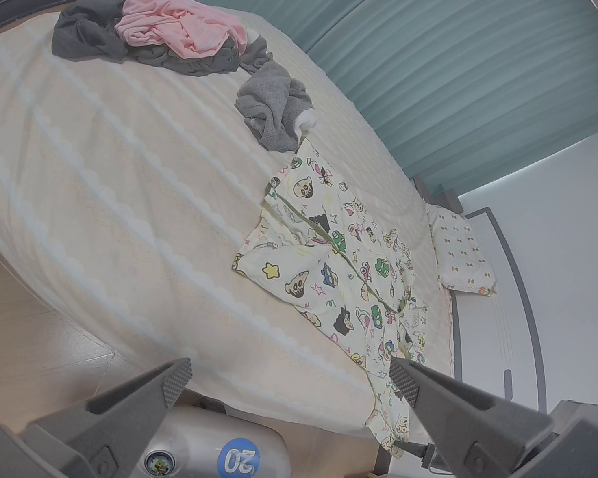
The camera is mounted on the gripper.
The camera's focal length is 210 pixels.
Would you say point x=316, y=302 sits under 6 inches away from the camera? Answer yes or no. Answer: no
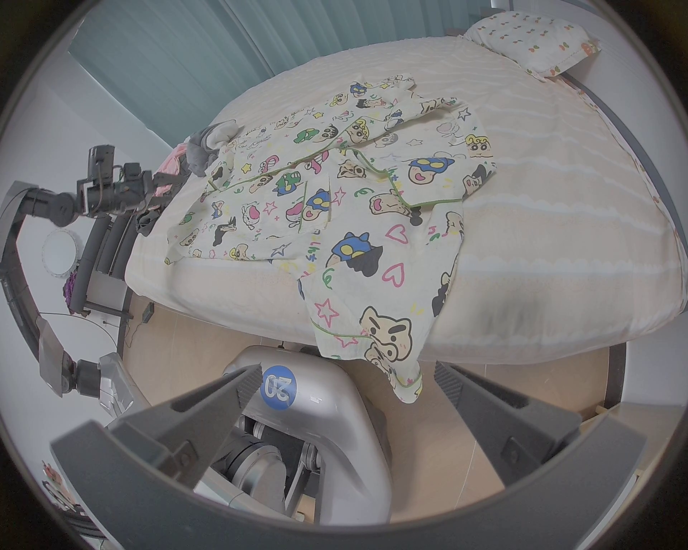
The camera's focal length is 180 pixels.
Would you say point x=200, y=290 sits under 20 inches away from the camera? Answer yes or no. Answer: yes
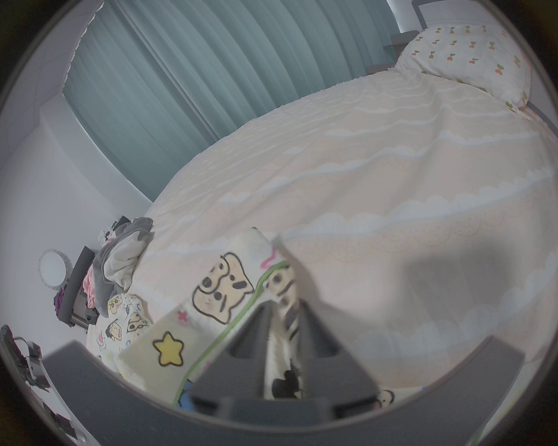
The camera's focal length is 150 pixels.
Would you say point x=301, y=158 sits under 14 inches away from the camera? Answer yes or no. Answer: yes
